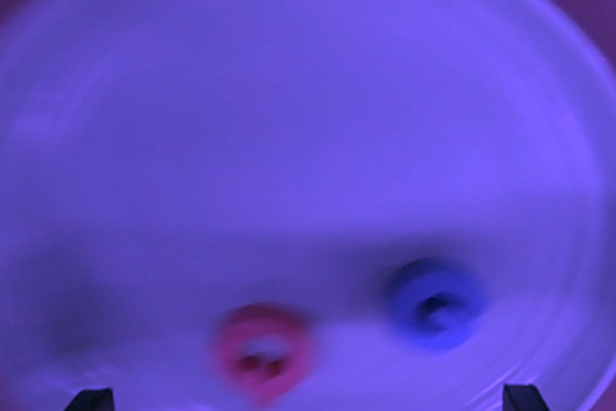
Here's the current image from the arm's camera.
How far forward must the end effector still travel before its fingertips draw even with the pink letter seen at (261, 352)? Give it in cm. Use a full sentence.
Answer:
Measured along the approach axis, the fingertips are short of the pink letter seen at (261, 352) by 5.1 centimeters.
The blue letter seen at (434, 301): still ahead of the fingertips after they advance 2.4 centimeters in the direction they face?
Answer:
yes
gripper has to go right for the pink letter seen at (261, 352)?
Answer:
no
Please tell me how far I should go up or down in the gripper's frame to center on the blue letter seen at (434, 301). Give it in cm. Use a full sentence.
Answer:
From the hand camera's perspective, the blue letter seen at (434, 301) is offset from the gripper centerline by 0.9 centimeters up.
